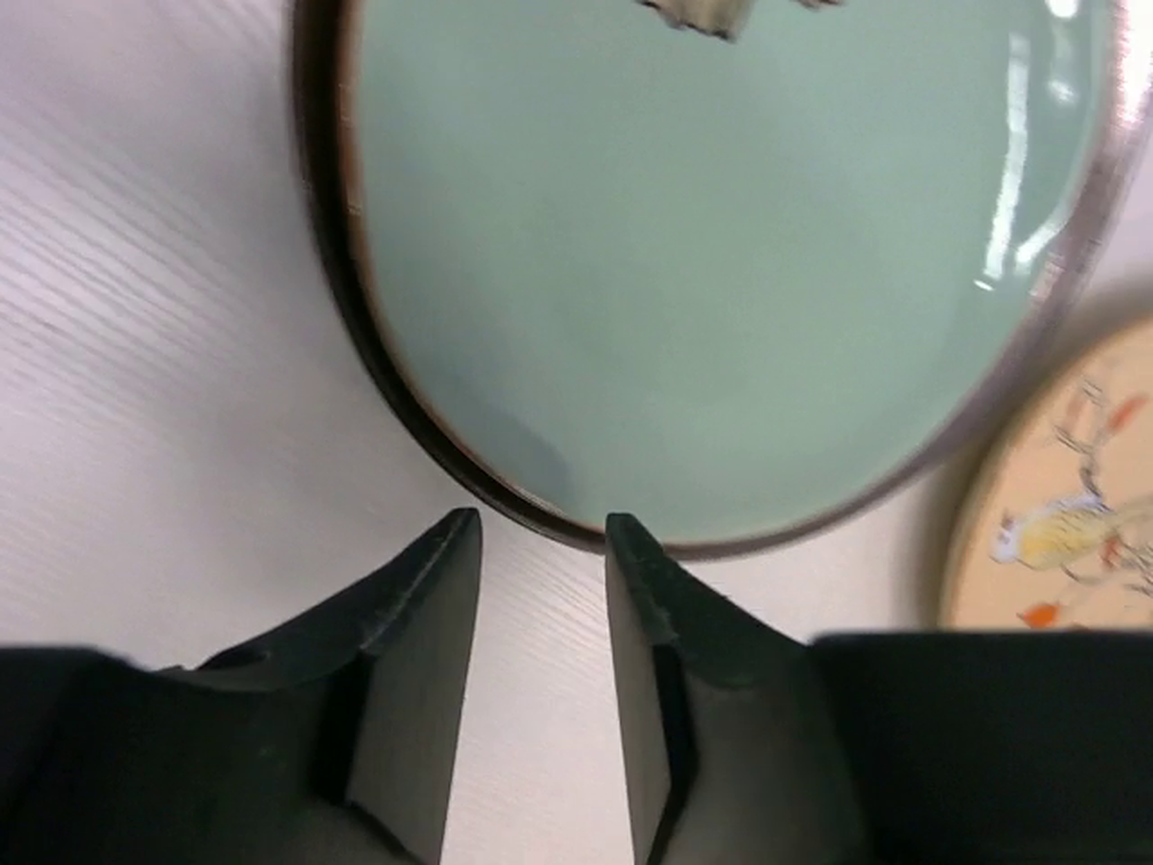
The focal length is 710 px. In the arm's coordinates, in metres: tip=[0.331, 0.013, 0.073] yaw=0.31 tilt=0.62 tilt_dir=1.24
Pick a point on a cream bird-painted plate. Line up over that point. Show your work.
Cream bird-painted plate: at (1054, 539)
Where the gripper would land: (474, 436)
Gap right in the image ≈ 0.249 m
Gap up in the image ≈ -0.082 m
Image right, in the arm's axes = (cos(yaw), sin(yaw)) = (cos(0.31), sin(0.31)) = (0.952, 0.305)
Image up, in the arm's axes = (-sin(yaw), cos(yaw)) = (-0.305, 0.952)
Move = gap right × image right + gap up × image up = 0.249 × (0.952, 0.305) + (-0.082) × (-0.305, 0.952) = (0.262, -0.002) m
Goal = tip + move = (0.331, 0.013) + (0.262, -0.002) = (0.593, 0.011) m
Length of the move = √(0.262² + (-0.002)²) = 0.262 m
Lined up before the move (within 0.02 m)? 0.262 ≥ 0.02, so no
